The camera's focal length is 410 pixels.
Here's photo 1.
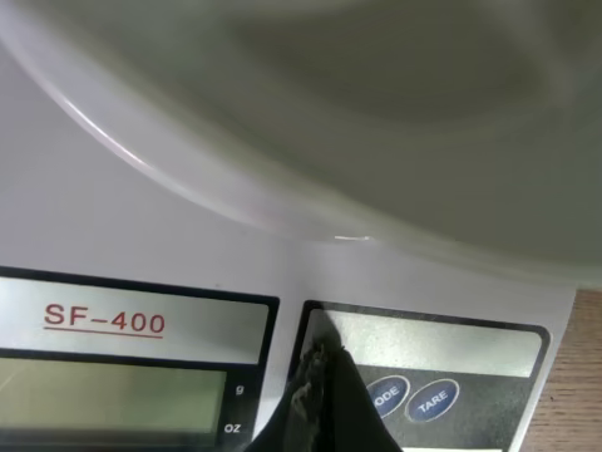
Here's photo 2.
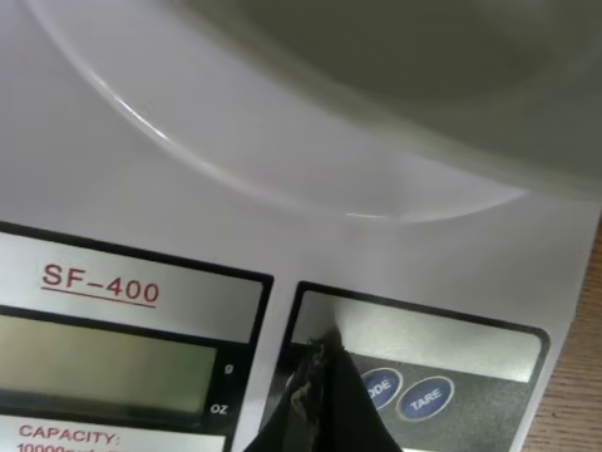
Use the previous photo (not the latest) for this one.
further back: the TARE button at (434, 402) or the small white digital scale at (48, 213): The TARE button
